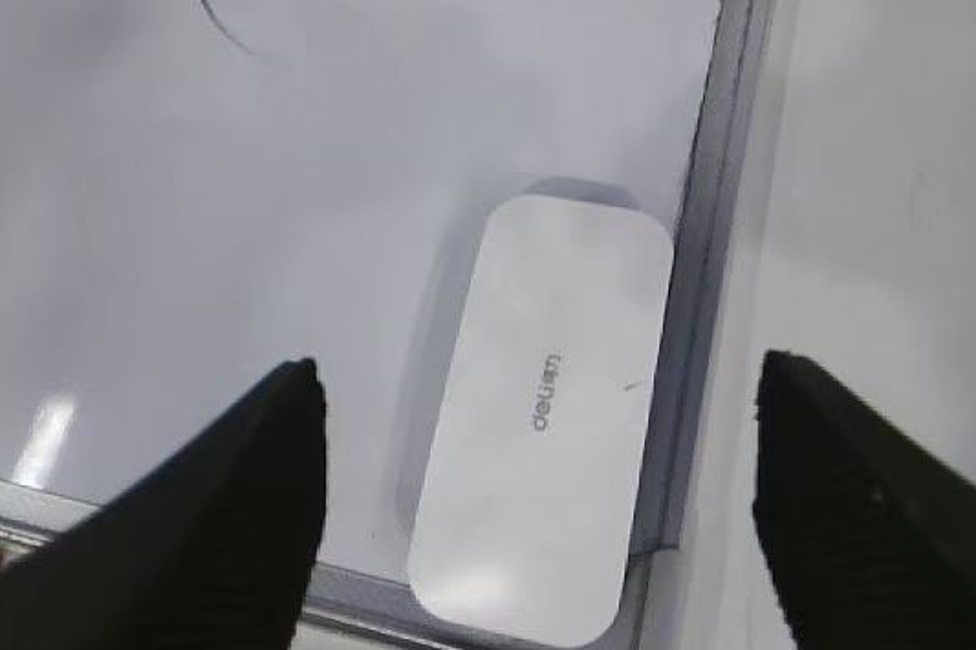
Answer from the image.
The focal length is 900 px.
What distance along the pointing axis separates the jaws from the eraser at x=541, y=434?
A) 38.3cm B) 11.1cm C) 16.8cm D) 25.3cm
B)
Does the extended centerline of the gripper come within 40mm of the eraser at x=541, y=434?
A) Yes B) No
B)
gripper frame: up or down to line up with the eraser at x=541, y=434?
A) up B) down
B)
